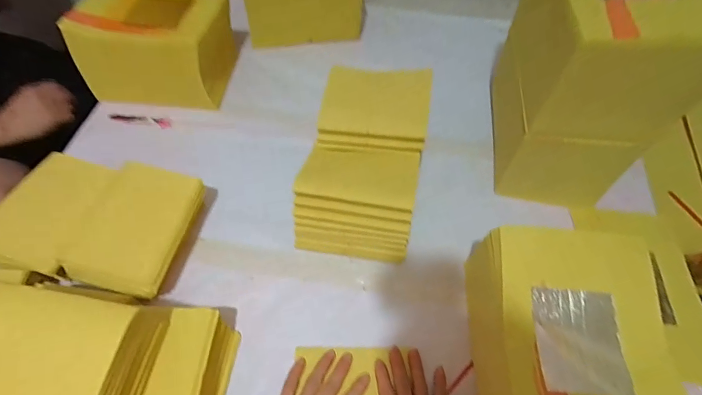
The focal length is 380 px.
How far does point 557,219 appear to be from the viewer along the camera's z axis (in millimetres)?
604

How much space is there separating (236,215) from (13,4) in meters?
0.71

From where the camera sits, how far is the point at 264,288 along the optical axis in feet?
1.76

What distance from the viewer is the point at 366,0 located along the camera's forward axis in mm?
945

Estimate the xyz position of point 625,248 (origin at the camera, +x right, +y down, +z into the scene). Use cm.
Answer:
(30.1, 5.6, 41.5)

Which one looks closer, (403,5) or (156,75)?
(156,75)

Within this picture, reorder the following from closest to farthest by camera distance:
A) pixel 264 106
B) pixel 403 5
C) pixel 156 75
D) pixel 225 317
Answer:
pixel 225 317
pixel 156 75
pixel 264 106
pixel 403 5

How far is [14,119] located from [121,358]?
0.55 meters

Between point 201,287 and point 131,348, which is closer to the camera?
point 131,348

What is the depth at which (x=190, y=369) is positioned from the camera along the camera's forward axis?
41.6 cm

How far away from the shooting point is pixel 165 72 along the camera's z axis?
0.59 metres

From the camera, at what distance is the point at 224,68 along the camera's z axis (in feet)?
2.43

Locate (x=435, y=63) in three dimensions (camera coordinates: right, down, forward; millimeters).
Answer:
(187, -296, 837)

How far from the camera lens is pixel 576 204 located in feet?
2.00

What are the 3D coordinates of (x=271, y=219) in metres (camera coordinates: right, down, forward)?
(-0.138, 0.039, 0.661)

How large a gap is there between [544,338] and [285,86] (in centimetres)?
56.0

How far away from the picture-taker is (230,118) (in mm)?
698

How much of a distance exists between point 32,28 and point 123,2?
1.225ft

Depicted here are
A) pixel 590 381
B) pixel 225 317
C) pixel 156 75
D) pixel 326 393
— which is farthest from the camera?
pixel 156 75

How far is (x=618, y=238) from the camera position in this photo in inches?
16.68

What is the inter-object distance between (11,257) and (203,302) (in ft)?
0.78

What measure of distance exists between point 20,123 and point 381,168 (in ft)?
2.10

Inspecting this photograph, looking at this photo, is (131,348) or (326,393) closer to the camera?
(131,348)
